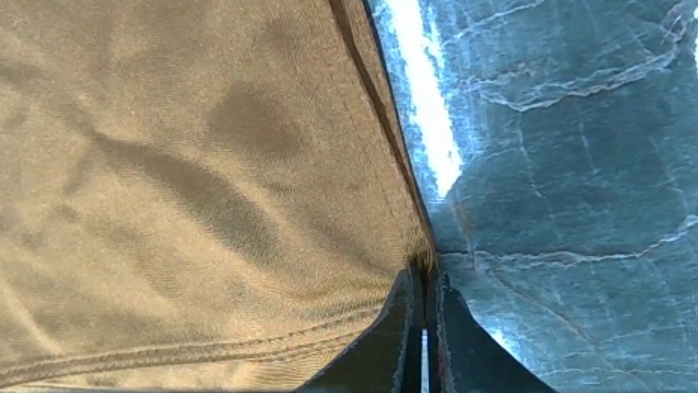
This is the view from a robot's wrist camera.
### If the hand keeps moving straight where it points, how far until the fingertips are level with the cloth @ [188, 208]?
Estimated 2.2 centimeters.

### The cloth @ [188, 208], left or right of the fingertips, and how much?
Close to 6.5 centimeters left.

